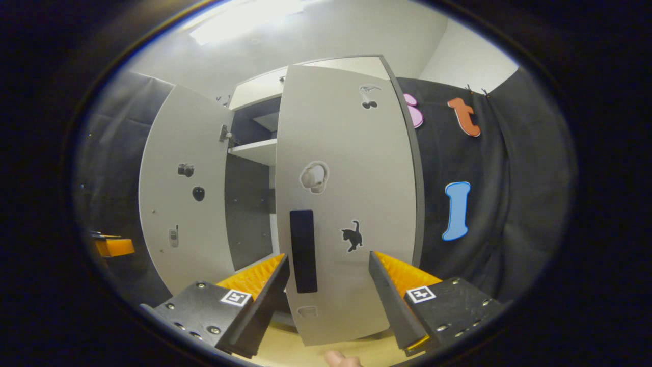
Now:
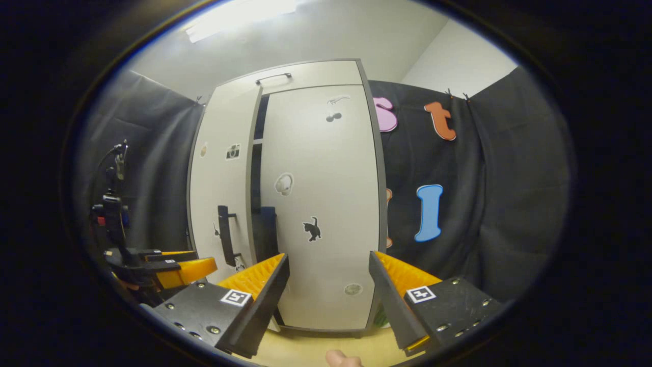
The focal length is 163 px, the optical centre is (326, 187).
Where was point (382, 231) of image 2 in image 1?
[418, 229]
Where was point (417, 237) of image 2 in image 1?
[445, 236]
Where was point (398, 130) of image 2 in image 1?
[424, 127]
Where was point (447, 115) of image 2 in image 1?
[470, 111]
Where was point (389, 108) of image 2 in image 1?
[413, 104]
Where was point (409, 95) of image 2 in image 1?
[431, 90]
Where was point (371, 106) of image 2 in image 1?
[401, 100]
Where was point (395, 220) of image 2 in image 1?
[424, 219]
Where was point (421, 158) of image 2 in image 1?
[448, 155]
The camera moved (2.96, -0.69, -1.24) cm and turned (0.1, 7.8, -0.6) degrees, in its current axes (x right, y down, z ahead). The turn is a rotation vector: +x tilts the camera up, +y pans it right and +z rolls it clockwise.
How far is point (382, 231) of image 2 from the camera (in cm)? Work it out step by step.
Same point in image 1: (418, 229)
Lens distortion: too large to triangulate
Estimated depth ≈ 32.0 cm
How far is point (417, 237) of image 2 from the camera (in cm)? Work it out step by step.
Same point in image 1: (445, 236)
Lens distortion: too large to triangulate
Estimated depth ≈ 68.4 cm
